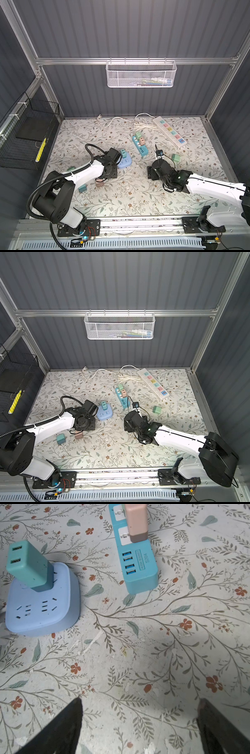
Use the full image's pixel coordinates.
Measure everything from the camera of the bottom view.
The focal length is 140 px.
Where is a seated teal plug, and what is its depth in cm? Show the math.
Location: (30, 564)
Endpoints: (18, 579), (42, 554)
Size in pixels = √((42 - 18)² + (579 - 554)²) = 35 px
Physical size ≈ 4.3 cm
Depth = focal length × physical size / size in pixels = 140 × 4.3 / 35 = 17.2 cm
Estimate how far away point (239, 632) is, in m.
0.182
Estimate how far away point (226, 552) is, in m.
0.220
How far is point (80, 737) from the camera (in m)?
0.168
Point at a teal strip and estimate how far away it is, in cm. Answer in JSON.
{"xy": [141, 568], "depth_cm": 19.3}
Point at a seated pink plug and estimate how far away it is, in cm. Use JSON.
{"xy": [136, 521], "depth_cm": 17.9}
